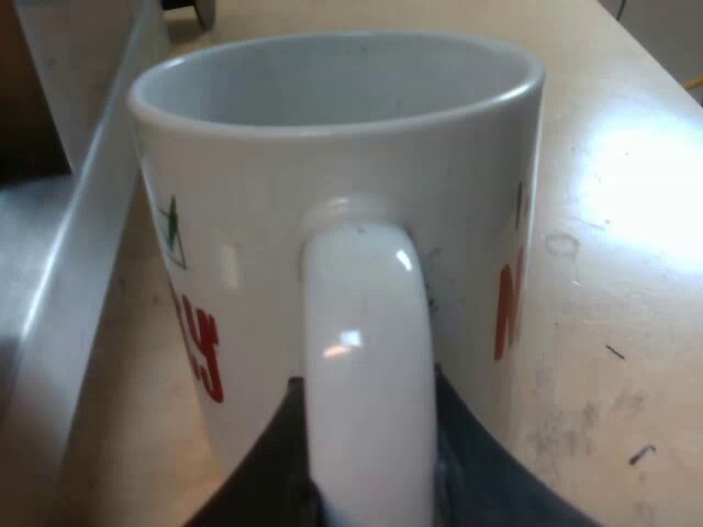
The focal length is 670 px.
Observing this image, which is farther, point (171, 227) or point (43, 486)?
point (43, 486)

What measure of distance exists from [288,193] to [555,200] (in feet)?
0.63

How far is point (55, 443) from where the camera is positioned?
0.518ft

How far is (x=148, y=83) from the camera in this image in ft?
0.46

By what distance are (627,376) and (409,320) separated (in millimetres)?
143

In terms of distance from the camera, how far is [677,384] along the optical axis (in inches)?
8.11

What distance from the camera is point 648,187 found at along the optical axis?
28.4cm

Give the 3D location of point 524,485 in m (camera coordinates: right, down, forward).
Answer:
(0.018, 0.023, 0.074)

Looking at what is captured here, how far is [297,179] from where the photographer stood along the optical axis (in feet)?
0.36

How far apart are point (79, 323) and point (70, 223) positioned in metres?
0.03

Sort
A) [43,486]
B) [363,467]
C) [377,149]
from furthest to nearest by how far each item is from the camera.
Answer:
[43,486], [377,149], [363,467]

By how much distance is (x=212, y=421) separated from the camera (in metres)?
0.16

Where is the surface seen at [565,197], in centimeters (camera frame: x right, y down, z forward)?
(8.4, -3.3, 27.8)

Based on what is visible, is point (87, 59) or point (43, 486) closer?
point (43, 486)

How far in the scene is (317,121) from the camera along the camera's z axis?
171 mm

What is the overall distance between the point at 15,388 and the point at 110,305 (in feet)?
0.29

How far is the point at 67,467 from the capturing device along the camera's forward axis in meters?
0.18

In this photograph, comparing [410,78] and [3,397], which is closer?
[3,397]

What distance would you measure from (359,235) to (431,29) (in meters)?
0.34

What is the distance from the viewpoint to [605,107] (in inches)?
13.17

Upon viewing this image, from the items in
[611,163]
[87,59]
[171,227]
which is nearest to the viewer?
[171,227]

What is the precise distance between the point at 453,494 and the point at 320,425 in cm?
1.8

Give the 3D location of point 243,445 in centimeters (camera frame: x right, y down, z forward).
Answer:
(-2.6, 3.8, 15.0)
